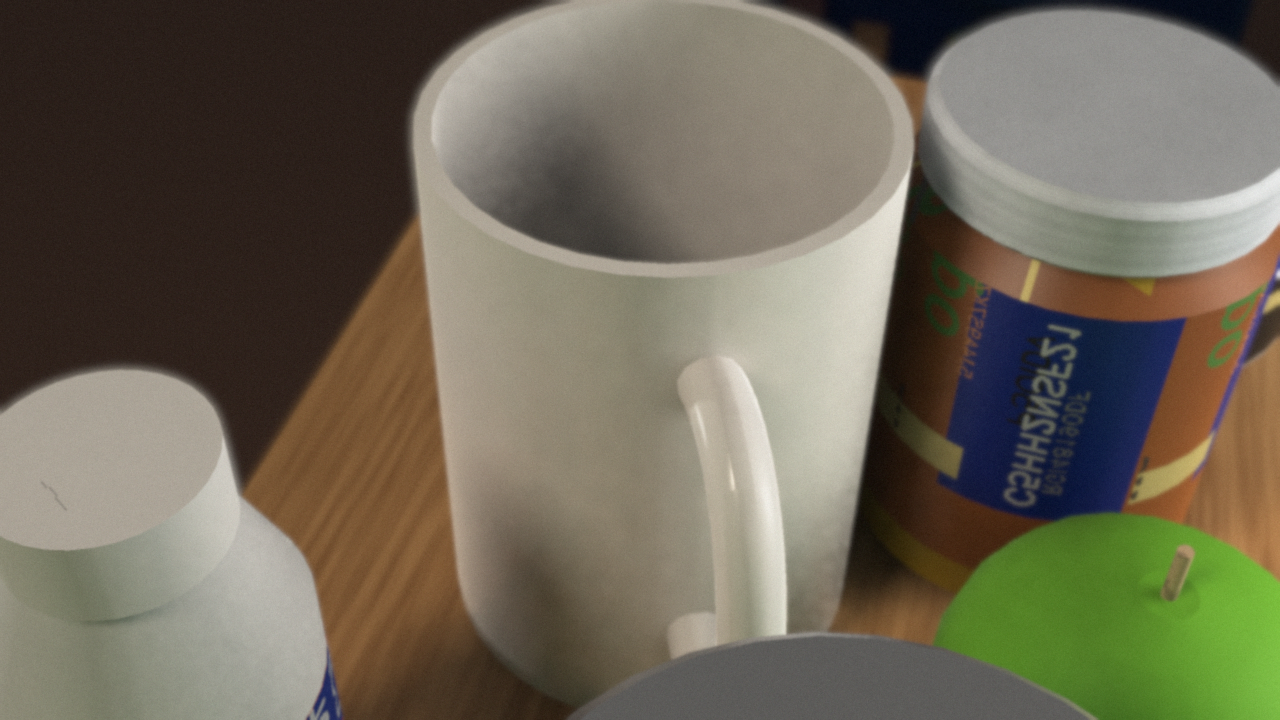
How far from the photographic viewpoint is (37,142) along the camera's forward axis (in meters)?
2.441

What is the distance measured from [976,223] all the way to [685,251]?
0.071 m

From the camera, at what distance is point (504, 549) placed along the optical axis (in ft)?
0.876

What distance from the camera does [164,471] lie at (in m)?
0.183

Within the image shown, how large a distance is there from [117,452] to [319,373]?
0.549 ft

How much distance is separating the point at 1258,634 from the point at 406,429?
0.183 metres

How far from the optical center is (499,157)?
0.273m

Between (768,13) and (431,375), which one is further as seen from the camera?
(431,375)

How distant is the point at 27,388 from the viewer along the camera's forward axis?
2.029 metres

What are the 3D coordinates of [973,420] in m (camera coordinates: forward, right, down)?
(0.270, 0.059, 0.011)

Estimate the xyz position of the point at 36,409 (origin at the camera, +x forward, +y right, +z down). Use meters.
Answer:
(0.190, -0.075, 0.006)

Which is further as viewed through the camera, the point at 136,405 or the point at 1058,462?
the point at 1058,462

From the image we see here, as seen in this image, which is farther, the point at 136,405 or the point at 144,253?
the point at 144,253

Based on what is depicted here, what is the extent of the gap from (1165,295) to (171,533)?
157 mm

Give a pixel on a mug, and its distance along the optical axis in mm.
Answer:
[655,343], 220 mm

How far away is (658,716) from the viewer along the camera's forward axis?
146 mm

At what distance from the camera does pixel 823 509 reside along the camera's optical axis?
0.263 meters

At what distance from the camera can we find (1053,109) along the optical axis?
0.253 metres
